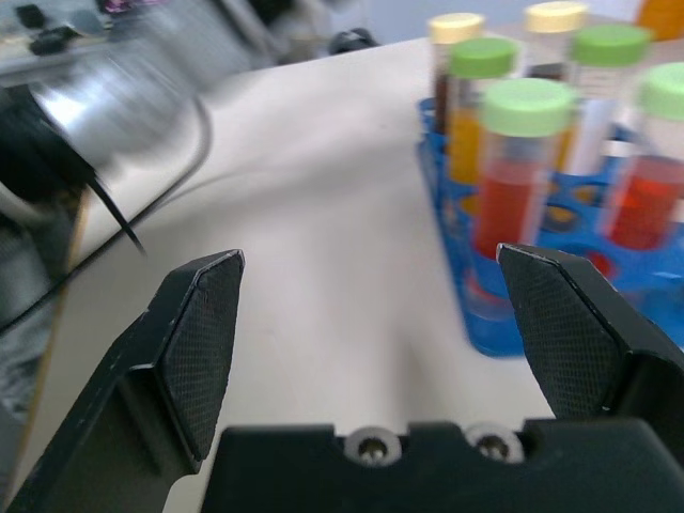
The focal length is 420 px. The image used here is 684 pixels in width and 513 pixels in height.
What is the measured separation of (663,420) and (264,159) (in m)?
0.369

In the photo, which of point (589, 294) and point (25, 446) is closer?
point (589, 294)

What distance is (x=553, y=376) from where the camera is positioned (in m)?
0.080

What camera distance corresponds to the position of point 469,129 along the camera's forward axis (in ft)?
0.731

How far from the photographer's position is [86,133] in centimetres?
20.5

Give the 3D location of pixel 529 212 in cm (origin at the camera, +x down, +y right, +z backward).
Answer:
(-1.8, 7.9, -17.2)

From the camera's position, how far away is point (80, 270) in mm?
293

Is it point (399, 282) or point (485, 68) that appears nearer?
point (485, 68)

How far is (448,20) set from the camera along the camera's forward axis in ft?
0.881

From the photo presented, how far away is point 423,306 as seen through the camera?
232 mm

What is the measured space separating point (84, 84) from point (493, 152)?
0.631 ft

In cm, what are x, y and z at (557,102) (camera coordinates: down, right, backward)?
(-5.3, 7.6, -14.5)

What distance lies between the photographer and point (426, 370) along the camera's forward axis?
20.1 cm

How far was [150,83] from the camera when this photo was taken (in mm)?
204

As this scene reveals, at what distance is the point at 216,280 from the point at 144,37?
0.172 meters

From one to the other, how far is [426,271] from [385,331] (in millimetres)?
52

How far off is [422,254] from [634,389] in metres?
0.203

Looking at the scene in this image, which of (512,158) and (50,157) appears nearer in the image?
(512,158)

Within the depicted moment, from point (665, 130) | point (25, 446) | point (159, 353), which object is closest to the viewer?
point (159, 353)

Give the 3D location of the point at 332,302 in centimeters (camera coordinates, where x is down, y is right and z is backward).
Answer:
(2.7, -0.3, -24.2)

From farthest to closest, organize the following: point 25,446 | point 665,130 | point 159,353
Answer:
point 25,446 > point 665,130 > point 159,353

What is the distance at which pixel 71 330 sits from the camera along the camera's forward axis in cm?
25.1

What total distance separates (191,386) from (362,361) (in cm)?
14.7
